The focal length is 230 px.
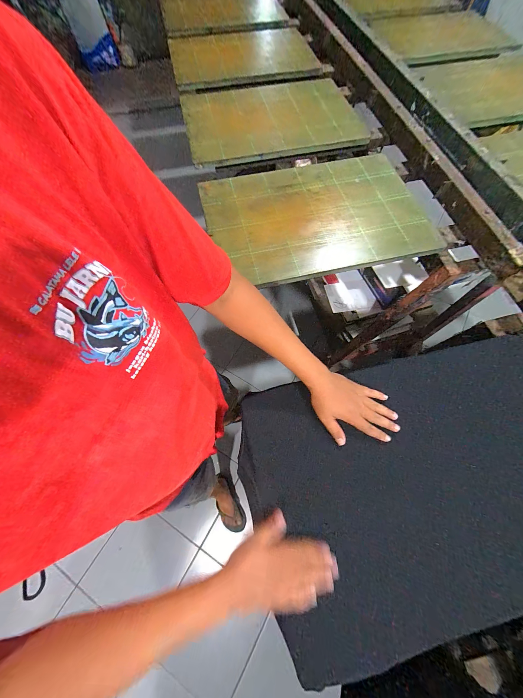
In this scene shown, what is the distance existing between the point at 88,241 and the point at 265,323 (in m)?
0.240

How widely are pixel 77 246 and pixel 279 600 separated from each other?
1.609ft

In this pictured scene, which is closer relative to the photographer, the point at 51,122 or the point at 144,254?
the point at 51,122

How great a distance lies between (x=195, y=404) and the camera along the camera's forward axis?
0.331 metres

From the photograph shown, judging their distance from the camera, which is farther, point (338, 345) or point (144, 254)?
point (338, 345)

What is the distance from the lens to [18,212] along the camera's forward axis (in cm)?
13.7

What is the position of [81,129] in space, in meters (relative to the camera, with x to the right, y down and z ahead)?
(-0.121, -0.149, 0.154)

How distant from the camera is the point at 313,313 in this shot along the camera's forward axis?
53.50 inches

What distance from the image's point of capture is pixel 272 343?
38.6 cm

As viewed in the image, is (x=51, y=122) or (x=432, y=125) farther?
(x=432, y=125)

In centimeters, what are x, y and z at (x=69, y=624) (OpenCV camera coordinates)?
(-21.2, 30.4, 25.2)

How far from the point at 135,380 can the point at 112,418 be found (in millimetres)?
39

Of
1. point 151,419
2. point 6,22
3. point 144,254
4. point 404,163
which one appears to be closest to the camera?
point 6,22

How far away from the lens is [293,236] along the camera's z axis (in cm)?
61.2

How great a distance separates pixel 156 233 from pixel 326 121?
944mm

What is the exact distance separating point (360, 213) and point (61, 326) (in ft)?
2.366

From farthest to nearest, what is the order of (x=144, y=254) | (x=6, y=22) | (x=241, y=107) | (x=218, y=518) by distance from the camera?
1. (x=218, y=518)
2. (x=241, y=107)
3. (x=144, y=254)
4. (x=6, y=22)

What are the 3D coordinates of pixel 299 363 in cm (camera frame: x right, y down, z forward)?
(6.8, 2.6, 40.5)

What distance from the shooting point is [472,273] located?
635mm

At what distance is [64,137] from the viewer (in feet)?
0.485

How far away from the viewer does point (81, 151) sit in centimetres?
15.7

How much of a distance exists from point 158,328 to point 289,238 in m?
0.494

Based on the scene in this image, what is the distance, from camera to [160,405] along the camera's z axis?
26.1 cm
